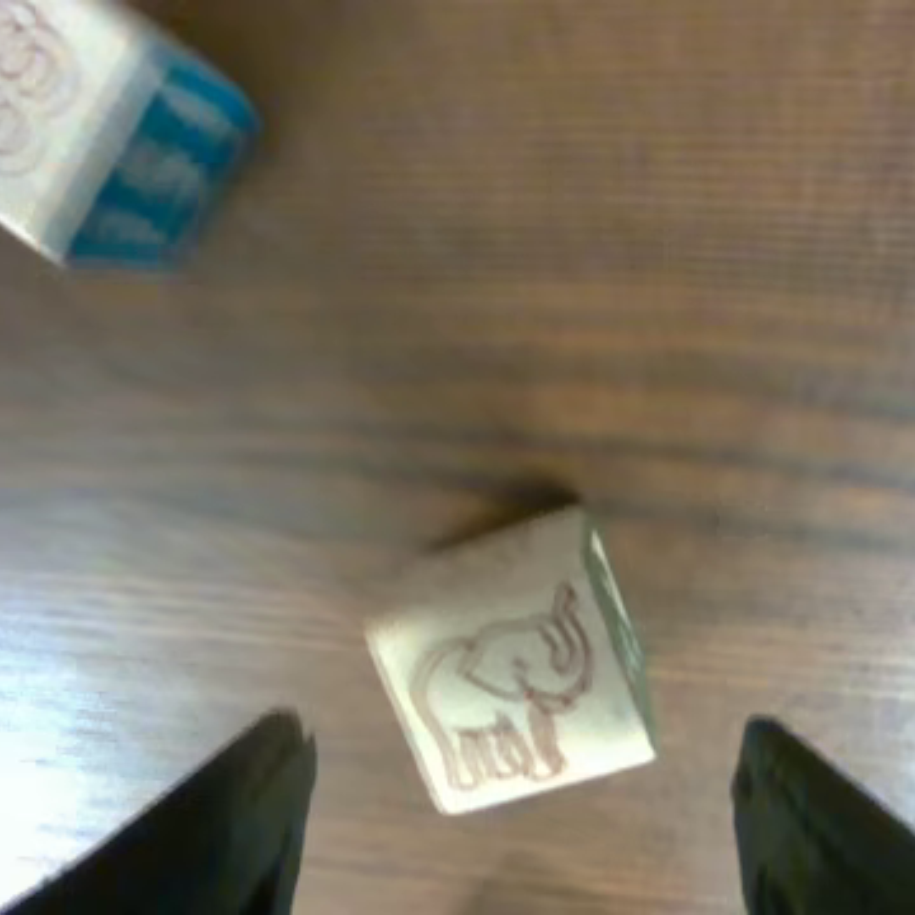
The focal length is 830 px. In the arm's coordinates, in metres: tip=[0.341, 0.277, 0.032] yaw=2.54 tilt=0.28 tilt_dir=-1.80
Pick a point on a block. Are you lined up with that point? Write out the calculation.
Block: at (504, 636)
Spot straight below the gripper: (524, 711)
Gap right in the picture ≈ -0.003 m
Gap up in the picture ≈ 0.009 m
Picture right, in the arm's axes = (cos(yaw), sin(yaw)) = (cos(2.54), sin(2.54)) = (-0.824, 0.566)
Picture up, in the arm's axes = (-sin(yaw), cos(yaw)) = (-0.566, -0.824)
Move = gap right × picture right + gap up × picture up = -0.003 × (-0.824, 0.566) + 0.009 × (-0.566, -0.824) = (-0.003, -0.009) m
Goal = tip + move = (0.341, 0.277) + (-0.003, -0.009) = (0.338, 0.268) m
Distance to move = √((-0.003)² + (-0.009)²) = 0.009 m
Lined up (within 0.02 m)? 0.009 < 0.02, so yes
